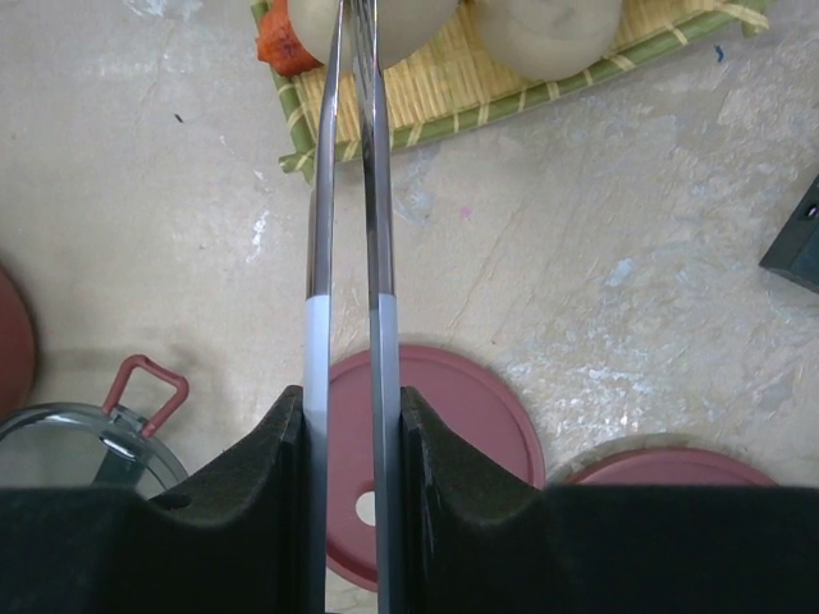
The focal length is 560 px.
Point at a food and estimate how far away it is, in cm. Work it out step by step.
Location: (544, 37)
Edges: (480, 40), (612, 40)
Size in the image = 612 - 480 = 132 px
Physical size ~ 5.3 cm
Depth = focal length * physical size / size in the image = 560 * 5.3 / 132 = 22.5 cm
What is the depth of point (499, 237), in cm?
28.3
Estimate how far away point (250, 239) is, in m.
0.31
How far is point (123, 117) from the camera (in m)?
0.31
